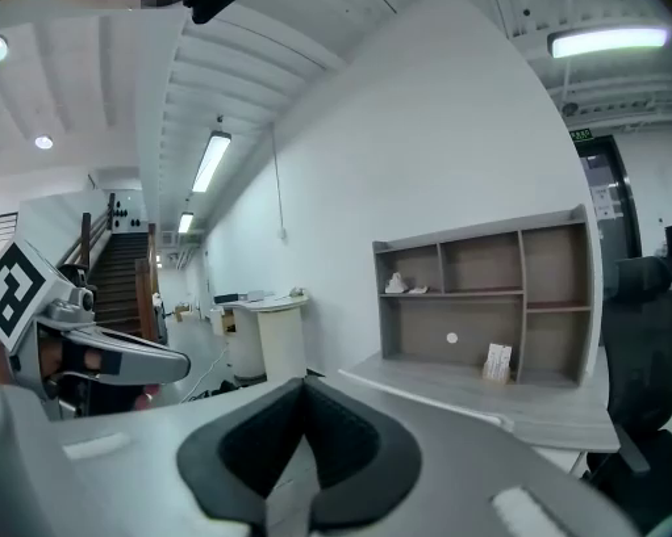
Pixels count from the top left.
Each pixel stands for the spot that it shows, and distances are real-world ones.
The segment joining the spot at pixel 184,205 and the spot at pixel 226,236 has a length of 1.3 metres.
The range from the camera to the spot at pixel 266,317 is 1.2 metres.
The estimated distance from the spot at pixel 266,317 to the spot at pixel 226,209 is 2.5 metres.
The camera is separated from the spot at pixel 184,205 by 3.0 metres.
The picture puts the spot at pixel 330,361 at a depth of 1.4 metres.
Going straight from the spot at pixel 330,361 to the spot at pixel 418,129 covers 1.6 metres.
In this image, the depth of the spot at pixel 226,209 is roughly 2.9 metres.
